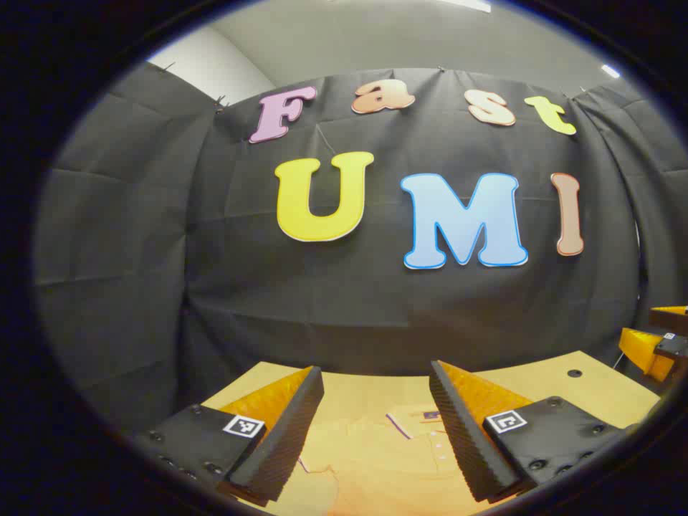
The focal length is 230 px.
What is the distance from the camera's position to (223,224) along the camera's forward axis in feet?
2.814

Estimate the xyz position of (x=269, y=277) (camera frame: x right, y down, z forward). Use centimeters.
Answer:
(-26.5, 7.6, 77.3)

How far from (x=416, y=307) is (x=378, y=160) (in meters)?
0.574

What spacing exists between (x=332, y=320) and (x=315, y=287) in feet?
0.429

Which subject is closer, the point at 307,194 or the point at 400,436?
the point at 400,436

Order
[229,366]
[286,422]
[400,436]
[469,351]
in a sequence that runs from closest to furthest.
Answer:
[286,422]
[400,436]
[469,351]
[229,366]

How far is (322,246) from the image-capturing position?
73.5 cm

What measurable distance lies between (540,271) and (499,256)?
6.64 inches

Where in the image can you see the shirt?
(380, 459)

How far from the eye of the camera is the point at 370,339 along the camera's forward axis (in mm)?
649

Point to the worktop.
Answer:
(603, 390)

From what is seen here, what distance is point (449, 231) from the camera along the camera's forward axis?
2.004ft

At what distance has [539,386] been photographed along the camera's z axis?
35.5 cm

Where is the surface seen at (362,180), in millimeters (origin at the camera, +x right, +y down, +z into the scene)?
(56, -301, 737)

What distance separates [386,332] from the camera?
637 millimetres

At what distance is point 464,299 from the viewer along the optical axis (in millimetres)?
578

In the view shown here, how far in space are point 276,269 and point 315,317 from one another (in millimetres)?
232

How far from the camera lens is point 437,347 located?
23.16 inches
